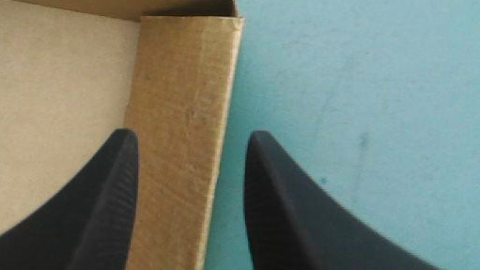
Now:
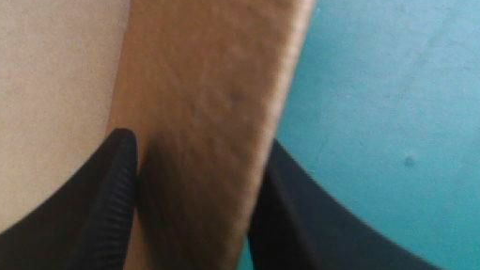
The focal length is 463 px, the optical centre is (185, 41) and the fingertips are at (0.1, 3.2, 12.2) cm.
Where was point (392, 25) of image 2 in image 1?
[300, 102]
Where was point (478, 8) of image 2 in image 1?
[343, 90]
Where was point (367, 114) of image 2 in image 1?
[296, 153]
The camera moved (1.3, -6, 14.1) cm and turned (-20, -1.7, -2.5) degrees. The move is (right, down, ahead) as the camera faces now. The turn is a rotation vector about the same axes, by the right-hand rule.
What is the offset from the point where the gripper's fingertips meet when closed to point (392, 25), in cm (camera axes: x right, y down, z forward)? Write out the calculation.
In image 1: (300, 102)
Lens distortion: small
Without the rotation = (300, 102) rotated by (20, 1.7, 2.5) degrees = (317, -56)
Parallax in y = -56 - 25 = -81 px
Pixels from centre = -56 - 41 = -97 px
Depth = (focal length * move down - pixels from centre * move ahead) / parallax = (463 * (-6) - (-97) * 14.1) / (-81) = (-2778 - (-1367.7)) / (-81) = -1410.3 / (-81) = 17.4 cm
Right of the camera = (x - centre x) * depth / focal length = (392 - 185) * 17.4 / 463 = 7.8 cm
Down from the camera = (y - centre y) * depth / focal length = (25 - 41) * 17.4 / 463 = -0.6 cm
Offset = (right, down, depth) - fingertips = (7.8, -0.6, 17.4) - (0.1, 3.2, 12.2) = (7.7, -3.8, 5.2) cm
If I closed now, would that point be between the fingertips? no
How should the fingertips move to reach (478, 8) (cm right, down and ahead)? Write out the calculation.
In image 1: (343, 90)
Lens distortion: small
Without the rotation = (343, 90) rotated by (20, 1.7, 2.5) degrees = (364, -67)
Parallax in x = 364 - 478 = -114 px
Pixels from centre = 364 - 185 = 179 px
Depth = (focal length * move right - pixels from centre * move ahead) / parallax = (463 * 1.3 - 179 * 14.1) / (-114) = (601.9 - 2523.9) / (-114) = -1922 / (-114) = 16.9 cm
Right of the camera = (x - centre x) * depth / focal length = (478 - 185) * 16.9 / 463 = 10.7 cm
Down from the camera = (y - centre y) * depth / focal length = (8 - 41) * 16.9 / 463 = -1.2 cm
Offset = (right, down, depth) - fingertips = (10.7, -1.2, 16.9) - (0.1, 3.2, 12.2) = (10.6, -4.4, 4.7) cm
If I closed now, would that point be between the fingertips? no
